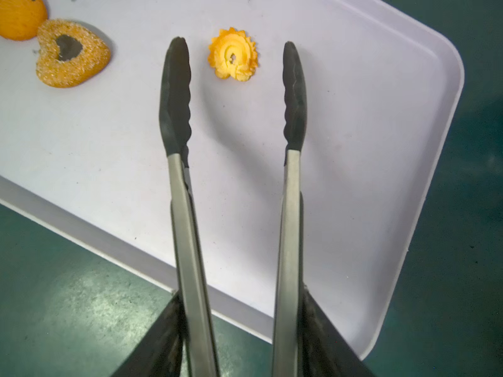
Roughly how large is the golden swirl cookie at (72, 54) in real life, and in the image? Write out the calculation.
True size ≈ 4.8 cm
Endpoints: (72, 86), (74, 22)
Size in pixels = √((74 − 72)² + (86 − 22)²) = 64 px
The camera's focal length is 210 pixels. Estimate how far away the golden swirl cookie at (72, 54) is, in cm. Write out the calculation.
Distance = focal length × true size ÷ size in pixels = 210 × 4.8 ÷ 64 = 15.8 cm
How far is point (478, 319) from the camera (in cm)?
17.6
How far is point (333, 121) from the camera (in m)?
0.184
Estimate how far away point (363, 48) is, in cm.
19.4
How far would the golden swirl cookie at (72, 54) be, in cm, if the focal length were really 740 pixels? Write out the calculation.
Distance = focal length × true size ÷ size in pixels = 740 × 4.8 ÷ 64 = 55.5 cm
